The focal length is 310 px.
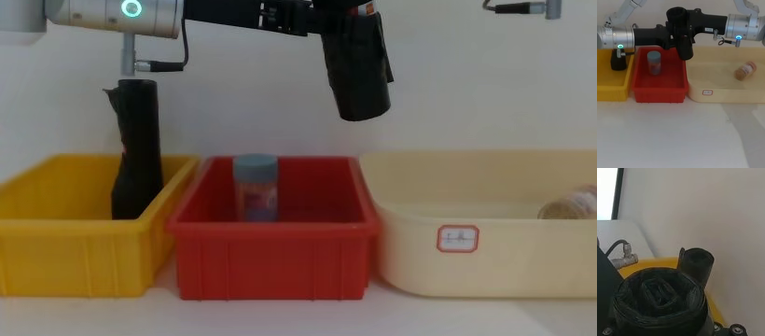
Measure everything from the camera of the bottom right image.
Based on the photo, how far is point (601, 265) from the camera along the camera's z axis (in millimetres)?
222

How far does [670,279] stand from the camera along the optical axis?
149mm

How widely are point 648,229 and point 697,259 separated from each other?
1.165 ft

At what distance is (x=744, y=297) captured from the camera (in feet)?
1.41

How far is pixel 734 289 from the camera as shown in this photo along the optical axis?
44.6cm

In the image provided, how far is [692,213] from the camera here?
545 millimetres

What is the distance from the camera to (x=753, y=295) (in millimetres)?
410

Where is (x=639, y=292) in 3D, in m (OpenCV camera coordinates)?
(-0.019, 0.019, 0.142)

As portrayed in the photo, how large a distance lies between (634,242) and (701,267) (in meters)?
0.32

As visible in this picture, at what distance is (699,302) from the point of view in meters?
0.14

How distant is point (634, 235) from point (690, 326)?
61.6cm

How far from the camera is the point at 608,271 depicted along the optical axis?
8.59 inches

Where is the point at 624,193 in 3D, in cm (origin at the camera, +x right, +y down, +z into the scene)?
(-17.7, -18.1, 94.8)

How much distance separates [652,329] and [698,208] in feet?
1.38

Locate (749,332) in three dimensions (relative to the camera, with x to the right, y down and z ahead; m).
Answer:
(0.090, 0.107, 0.424)

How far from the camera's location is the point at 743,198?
419 mm
